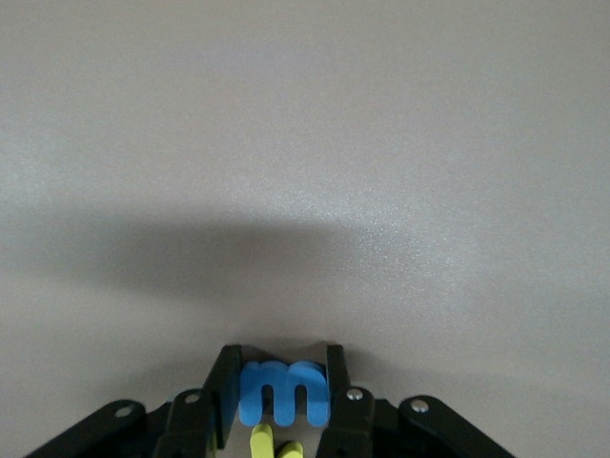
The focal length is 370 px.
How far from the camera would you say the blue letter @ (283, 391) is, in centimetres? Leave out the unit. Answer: 14.1
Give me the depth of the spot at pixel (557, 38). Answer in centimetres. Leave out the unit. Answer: 16.3
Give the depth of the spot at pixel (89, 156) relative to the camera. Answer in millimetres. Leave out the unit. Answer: 155
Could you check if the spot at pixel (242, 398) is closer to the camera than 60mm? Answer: No
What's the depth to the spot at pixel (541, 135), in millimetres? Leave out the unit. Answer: 162
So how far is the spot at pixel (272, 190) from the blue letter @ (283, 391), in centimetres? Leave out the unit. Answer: 8.1
